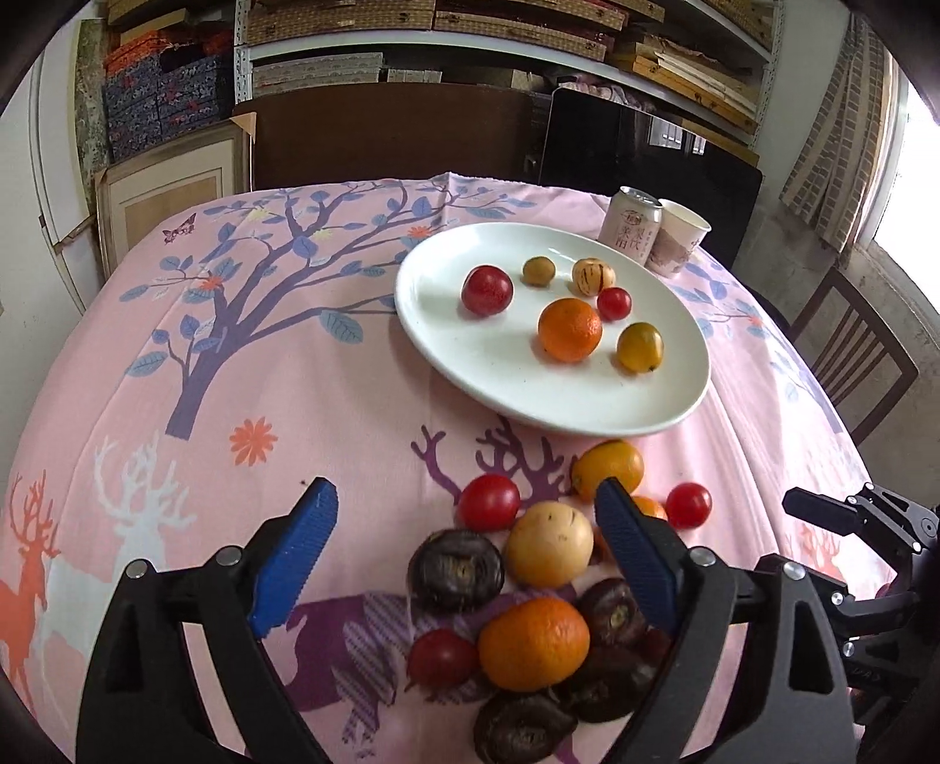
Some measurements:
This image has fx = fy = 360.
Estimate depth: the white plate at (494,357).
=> 0.249 metres
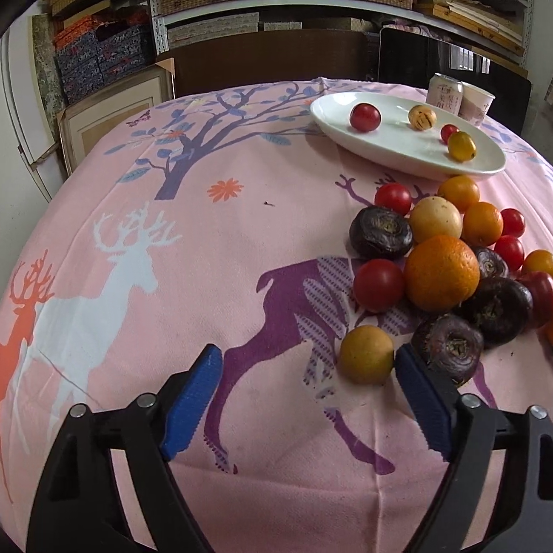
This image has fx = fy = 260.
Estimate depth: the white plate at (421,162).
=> 0.192 metres
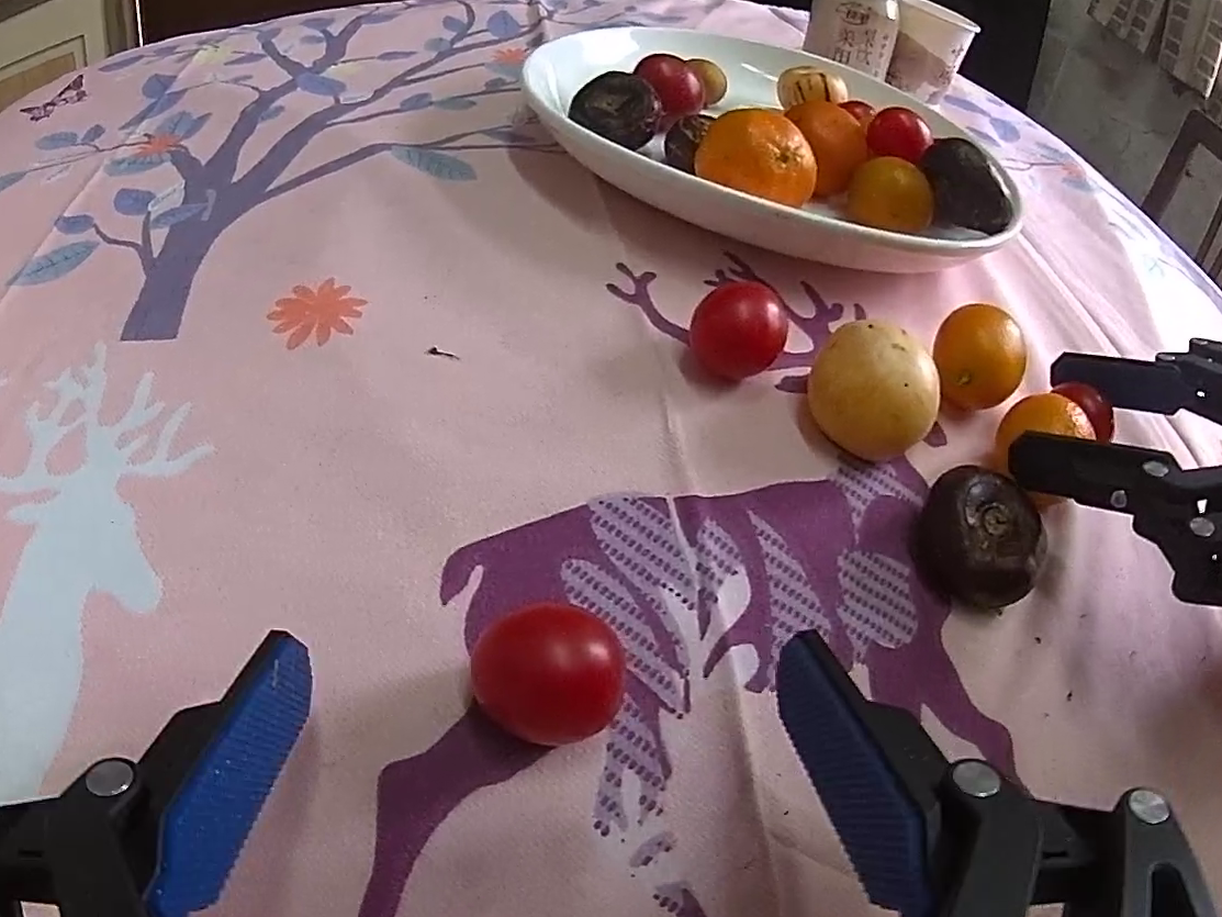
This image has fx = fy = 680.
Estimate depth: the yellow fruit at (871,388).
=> 0.167 metres
